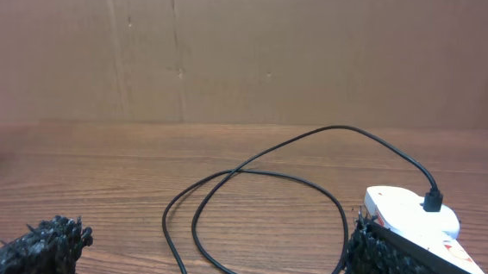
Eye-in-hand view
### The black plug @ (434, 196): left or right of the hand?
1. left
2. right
2.

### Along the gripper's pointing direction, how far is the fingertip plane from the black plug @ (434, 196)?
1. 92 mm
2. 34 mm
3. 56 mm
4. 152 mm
4.

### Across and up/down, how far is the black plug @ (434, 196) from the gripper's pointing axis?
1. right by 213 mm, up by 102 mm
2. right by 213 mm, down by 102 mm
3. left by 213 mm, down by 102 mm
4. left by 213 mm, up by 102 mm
2.

